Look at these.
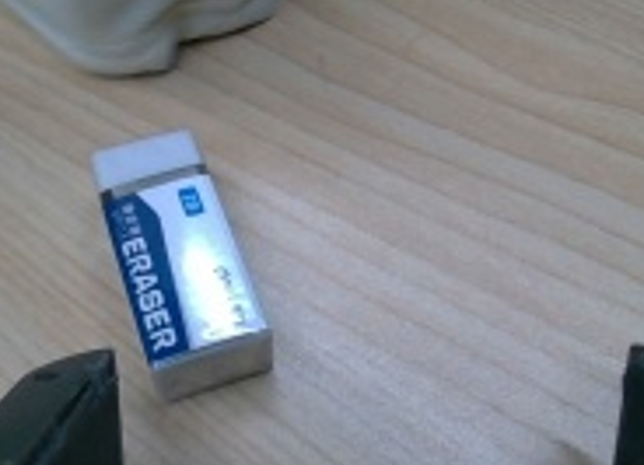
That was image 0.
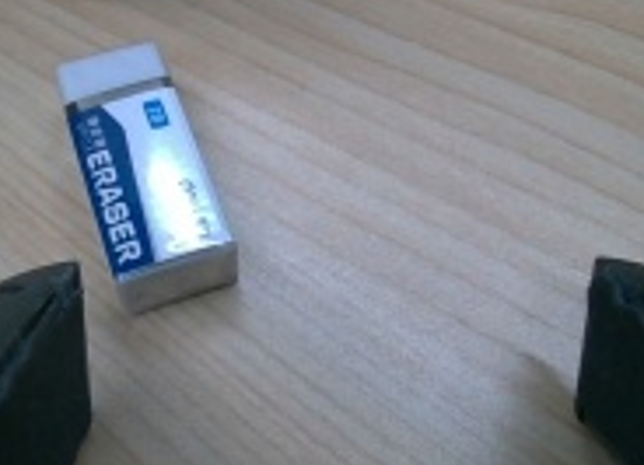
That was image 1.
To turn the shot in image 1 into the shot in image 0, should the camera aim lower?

No.

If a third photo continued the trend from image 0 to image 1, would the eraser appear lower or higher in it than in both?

Higher.

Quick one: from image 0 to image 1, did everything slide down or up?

Up.

